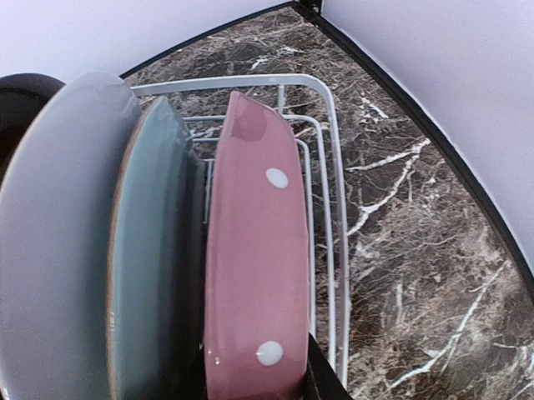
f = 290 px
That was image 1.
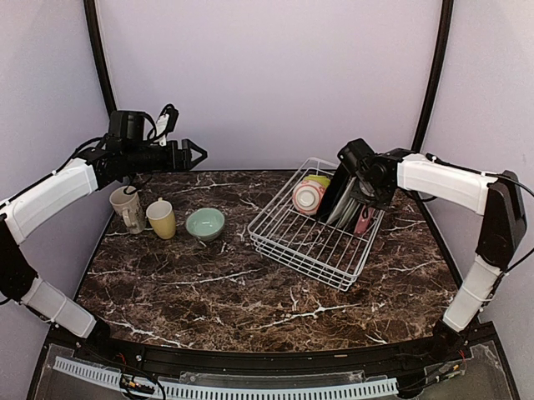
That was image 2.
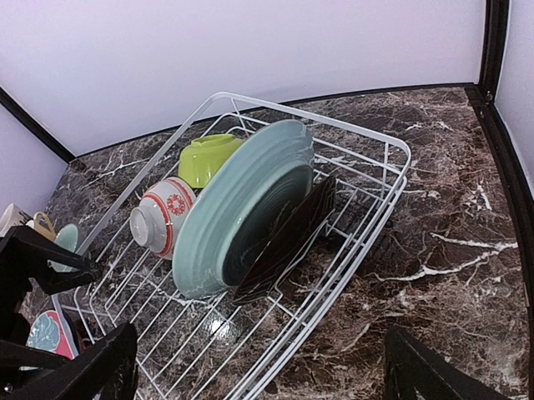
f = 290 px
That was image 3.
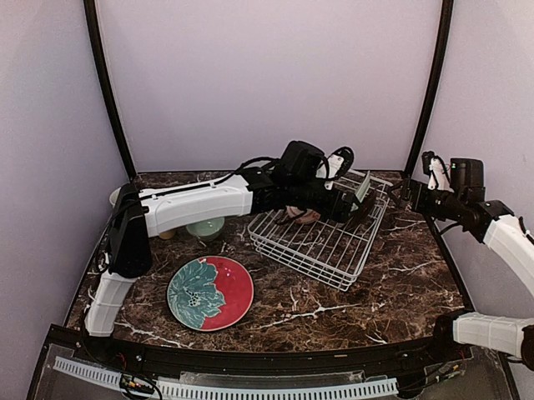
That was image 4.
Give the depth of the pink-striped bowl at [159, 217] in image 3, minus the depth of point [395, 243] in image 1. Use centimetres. 6.7 cm
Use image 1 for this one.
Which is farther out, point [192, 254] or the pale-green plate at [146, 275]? point [192, 254]
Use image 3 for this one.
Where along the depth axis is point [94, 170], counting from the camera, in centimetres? approx. 70.4 cm
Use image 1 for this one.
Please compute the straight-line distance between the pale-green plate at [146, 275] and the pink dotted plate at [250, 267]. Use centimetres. approx. 2.9 cm
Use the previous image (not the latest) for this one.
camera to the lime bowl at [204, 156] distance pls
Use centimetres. approx. 34.8 cm
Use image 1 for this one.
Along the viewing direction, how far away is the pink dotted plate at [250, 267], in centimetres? approx. 6.7 cm
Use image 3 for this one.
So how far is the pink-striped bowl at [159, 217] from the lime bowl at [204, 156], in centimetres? approx. 9.3 cm
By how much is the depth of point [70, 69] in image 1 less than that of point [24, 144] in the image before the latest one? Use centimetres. 39.9 cm
